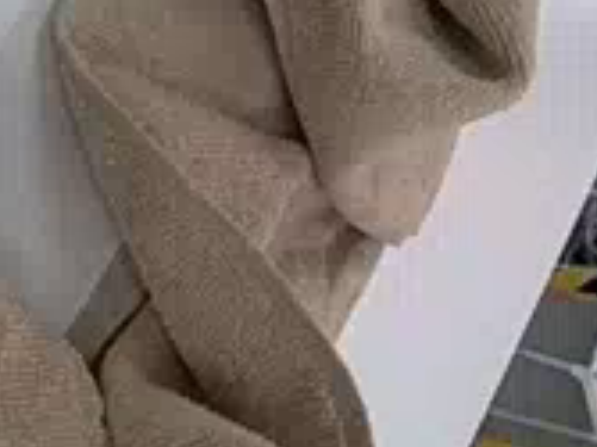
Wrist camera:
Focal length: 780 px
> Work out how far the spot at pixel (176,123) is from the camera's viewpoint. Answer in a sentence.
The distance between the camera and the spot at pixel (176,123) comes out to 249 millimetres.
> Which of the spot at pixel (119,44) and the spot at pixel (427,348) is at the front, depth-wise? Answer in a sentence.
Of the spot at pixel (119,44) and the spot at pixel (427,348), nearest the camera position is the spot at pixel (119,44).
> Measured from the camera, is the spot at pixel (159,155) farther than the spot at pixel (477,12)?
No.
